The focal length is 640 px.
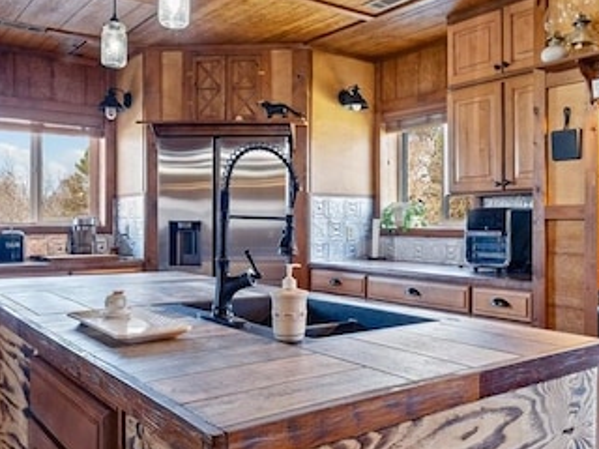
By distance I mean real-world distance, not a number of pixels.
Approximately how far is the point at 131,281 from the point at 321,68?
2455 mm

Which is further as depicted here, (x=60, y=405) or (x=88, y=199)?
(x=88, y=199)

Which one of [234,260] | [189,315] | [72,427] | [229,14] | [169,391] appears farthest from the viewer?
[234,260]

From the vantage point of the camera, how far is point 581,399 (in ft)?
4.84

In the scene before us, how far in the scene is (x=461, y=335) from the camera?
5.18ft

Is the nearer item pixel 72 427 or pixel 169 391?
pixel 169 391

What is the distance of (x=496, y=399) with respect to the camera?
129cm

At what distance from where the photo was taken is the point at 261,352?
143cm

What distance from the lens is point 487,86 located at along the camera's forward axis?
140 inches

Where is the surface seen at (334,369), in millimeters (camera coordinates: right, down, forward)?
(70, 284, 1258)

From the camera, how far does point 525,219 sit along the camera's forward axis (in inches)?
136

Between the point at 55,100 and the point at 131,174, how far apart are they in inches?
32.8

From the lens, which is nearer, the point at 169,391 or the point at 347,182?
the point at 169,391

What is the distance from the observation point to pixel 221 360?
1369mm

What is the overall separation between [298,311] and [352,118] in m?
3.47

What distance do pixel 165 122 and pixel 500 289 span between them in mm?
2701

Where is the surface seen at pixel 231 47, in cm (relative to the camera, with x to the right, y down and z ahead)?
(-48, -127, 469)

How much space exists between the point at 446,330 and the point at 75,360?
0.89 meters

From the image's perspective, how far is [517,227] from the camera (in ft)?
11.3

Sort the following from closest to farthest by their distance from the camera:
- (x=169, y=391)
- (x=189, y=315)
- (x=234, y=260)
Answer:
(x=169, y=391) < (x=189, y=315) < (x=234, y=260)

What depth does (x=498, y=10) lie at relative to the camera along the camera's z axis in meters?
3.51

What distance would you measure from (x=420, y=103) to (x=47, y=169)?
2.91m

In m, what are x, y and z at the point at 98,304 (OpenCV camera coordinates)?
(-0.66, 0.26, 2.21)
